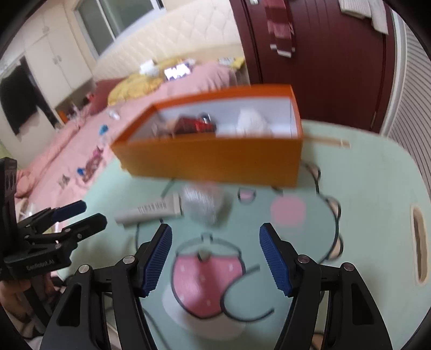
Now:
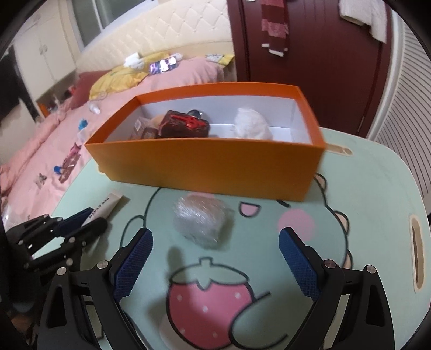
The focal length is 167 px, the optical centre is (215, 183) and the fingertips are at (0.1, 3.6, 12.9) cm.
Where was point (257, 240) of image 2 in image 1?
[251, 221]
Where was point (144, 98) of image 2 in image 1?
[159, 104]
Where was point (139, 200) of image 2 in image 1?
[155, 192]
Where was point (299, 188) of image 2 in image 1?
[289, 176]
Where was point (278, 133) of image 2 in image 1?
[278, 130]
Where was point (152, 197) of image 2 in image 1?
[165, 188]
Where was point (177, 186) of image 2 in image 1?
[187, 177]
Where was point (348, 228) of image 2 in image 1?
[340, 212]
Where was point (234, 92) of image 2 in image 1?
[237, 96]
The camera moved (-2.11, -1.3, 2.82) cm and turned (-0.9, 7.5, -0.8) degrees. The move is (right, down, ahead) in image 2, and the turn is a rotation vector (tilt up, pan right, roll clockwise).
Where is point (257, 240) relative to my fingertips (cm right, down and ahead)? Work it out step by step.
Match in image 1: (251, 221)
Lens distortion: small
With the camera's turn undone = (251, 221) rotated by (0.9, -7.5, 0.8) degrees = (228, 218)
Disparity in x = 228 - 257 = -29 px
Pixels from centre = 228 - 215 = 13 px
Depth = (focal length * move right - pixels from centre * move ahead) / disparity = (167 * (-2.11) - 13 * 2.82) / (-29) = (-352.37 - 36.66) / (-29) = -389.03 / (-29) = 13.4 cm
Right of the camera: about 3.6 cm
Down from the camera: about 4.9 cm
Offset = (right, down, depth) - fingertips = (3.6, 4.9, 13.4) - (0.1, 3.6, 12.9) = (3.5, 1.3, 0.5) cm
Between the fingers? maybe
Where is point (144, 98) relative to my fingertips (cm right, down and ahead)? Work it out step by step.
Match in image 1: (159, 104)
Lens distortion: too large to triangulate
Depth by eye: about 22.0 cm
Right of the camera: about -11.2 cm
Down from the camera: about -13.4 cm
Offset = (right, down, depth) - fingertips = (-11.2, -13.4, 22.0) - (0.1, 3.6, 12.9) = (-11.3, -17.0, 9.1) cm
Between the fingers? no
